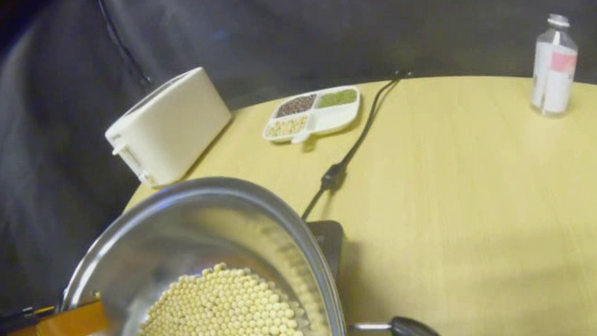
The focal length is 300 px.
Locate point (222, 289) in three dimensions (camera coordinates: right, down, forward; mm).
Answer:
(-69, 107, 220)

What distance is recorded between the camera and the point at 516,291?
0.564 feet

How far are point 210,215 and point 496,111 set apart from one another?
42.0cm

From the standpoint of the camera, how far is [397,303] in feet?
0.696

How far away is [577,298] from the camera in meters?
0.138

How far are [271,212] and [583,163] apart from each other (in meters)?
0.370

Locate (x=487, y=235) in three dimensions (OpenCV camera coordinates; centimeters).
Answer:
(17.6, 6.6, 22.7)

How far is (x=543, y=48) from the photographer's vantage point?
27.5 cm

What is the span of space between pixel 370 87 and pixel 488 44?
257 millimetres

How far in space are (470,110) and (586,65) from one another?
0.350 m

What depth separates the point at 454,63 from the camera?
0.503 metres

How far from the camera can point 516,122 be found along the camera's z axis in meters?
0.342

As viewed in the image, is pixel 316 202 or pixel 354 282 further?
pixel 316 202

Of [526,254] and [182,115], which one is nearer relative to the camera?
[526,254]

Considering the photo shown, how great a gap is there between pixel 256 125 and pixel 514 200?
1.556ft

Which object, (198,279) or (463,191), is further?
(463,191)

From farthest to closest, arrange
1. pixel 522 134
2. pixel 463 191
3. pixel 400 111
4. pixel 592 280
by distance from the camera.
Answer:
pixel 400 111
pixel 522 134
pixel 463 191
pixel 592 280

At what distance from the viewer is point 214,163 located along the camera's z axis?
526 millimetres

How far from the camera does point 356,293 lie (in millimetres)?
235

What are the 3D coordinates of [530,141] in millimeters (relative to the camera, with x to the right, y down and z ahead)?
(296, -61, 303)

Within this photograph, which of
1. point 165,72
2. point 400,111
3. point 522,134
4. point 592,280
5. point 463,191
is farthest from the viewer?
point 165,72

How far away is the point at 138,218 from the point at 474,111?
1.506 feet

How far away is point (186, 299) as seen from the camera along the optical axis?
226 mm
